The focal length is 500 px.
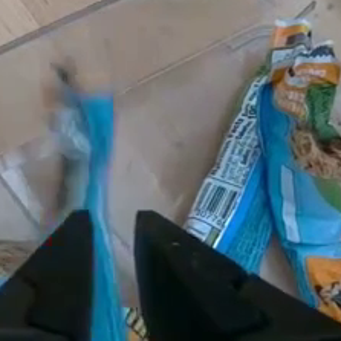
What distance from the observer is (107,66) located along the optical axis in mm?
236

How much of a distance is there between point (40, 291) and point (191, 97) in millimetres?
189

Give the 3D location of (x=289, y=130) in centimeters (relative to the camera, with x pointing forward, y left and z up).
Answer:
(21.8, -4.7, 1.7)

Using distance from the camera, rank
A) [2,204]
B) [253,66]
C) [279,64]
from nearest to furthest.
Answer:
[2,204] < [279,64] < [253,66]

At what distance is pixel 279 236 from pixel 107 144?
0.086 metres

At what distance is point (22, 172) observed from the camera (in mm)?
211

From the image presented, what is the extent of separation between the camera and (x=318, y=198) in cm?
21.7

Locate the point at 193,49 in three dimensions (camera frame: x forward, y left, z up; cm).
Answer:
(25.3, -1.0, 6.1)

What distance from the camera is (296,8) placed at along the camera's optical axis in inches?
10.95

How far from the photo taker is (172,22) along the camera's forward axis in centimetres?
25.2

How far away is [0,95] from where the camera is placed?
21.5 cm

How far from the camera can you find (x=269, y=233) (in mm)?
227

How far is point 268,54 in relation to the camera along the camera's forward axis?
10.01 inches

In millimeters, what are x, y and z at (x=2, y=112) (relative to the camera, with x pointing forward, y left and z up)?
(214, 76, 26)

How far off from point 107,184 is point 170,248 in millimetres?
138

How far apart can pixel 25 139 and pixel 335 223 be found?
0.442 feet

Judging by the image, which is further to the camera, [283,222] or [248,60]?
[248,60]

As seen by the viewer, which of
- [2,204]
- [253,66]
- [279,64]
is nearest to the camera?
[2,204]

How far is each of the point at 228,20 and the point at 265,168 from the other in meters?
0.087

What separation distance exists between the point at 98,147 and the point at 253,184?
0.068 meters

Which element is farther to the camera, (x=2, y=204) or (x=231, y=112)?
(x=231, y=112)

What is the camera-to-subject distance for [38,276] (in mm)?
72
